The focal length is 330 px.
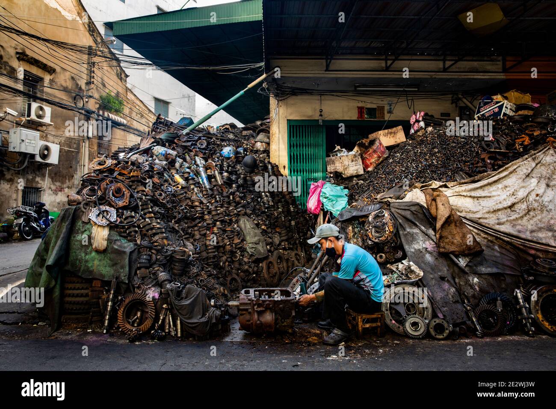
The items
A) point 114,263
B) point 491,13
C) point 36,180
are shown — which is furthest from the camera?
point 36,180

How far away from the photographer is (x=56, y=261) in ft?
16.4

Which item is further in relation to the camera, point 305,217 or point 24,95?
point 24,95

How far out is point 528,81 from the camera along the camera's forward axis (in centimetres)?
1047

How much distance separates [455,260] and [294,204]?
4962 mm

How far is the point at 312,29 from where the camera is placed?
8.69m

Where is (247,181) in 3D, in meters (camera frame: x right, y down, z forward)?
(-0.85, -0.65, 9.08)

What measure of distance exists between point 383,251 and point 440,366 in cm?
226

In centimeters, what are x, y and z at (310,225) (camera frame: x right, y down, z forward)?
(93, 59, 939)

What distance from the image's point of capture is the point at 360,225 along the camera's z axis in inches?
257

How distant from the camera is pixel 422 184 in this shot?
6.47m

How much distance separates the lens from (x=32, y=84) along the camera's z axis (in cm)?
1617

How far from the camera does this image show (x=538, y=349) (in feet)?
13.9

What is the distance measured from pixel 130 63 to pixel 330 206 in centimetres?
878

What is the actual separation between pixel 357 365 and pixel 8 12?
780 inches

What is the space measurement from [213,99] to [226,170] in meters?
10.4

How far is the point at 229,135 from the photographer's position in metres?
11.3

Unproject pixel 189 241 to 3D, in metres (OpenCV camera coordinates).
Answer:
(-1.87, 0.78, 6.91)

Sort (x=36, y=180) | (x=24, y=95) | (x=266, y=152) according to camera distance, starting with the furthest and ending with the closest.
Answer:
(x=36, y=180)
(x=24, y=95)
(x=266, y=152)

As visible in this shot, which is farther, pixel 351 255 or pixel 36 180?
pixel 36 180

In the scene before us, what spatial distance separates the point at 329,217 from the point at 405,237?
2.92 meters

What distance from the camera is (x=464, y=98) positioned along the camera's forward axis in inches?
429
